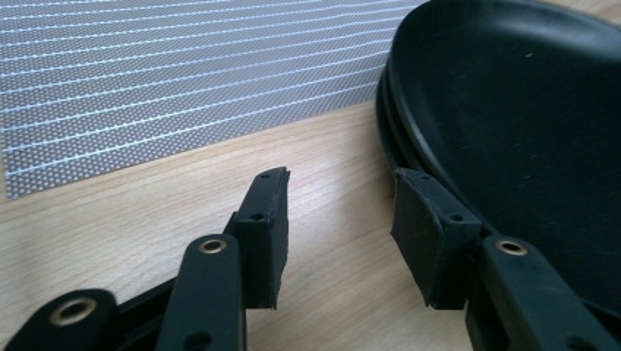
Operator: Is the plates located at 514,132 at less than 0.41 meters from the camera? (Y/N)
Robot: Y
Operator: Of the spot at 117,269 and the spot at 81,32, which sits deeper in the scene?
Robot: The spot at 81,32
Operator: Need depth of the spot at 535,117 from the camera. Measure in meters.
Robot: 0.191 meters
